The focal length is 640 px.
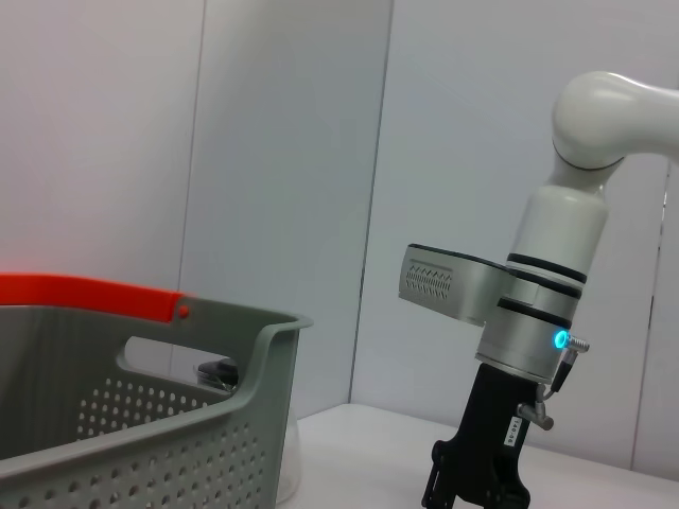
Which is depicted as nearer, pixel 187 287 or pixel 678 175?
pixel 187 287

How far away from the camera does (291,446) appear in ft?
1.996

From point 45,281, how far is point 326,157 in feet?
1.453

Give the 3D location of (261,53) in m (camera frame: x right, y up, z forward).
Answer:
(-0.079, 0.228, 0.720)

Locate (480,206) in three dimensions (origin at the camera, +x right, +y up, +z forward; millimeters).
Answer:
(208, 75, 915)

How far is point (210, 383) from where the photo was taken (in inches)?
22.11

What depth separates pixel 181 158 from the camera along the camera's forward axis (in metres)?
0.632

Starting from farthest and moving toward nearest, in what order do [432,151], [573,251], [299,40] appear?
[432,151] → [299,40] → [573,251]

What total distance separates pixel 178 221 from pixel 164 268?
0.162ft

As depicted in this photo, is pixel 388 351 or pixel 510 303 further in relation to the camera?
pixel 388 351

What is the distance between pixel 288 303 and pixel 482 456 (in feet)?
1.244

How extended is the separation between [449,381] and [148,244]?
50.4 cm

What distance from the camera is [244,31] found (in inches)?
27.27

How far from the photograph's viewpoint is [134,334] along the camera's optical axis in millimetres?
491

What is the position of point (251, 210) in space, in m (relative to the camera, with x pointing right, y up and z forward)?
(-0.092, 0.056, 0.735)

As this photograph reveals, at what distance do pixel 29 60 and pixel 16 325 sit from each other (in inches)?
7.83

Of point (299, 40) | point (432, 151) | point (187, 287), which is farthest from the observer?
point (432, 151)

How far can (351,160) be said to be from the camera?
921 mm

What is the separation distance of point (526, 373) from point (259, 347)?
0.752ft

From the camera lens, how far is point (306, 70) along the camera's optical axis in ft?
2.620

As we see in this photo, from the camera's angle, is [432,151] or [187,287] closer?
[187,287]

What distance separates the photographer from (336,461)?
2.367 ft

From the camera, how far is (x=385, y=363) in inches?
38.16
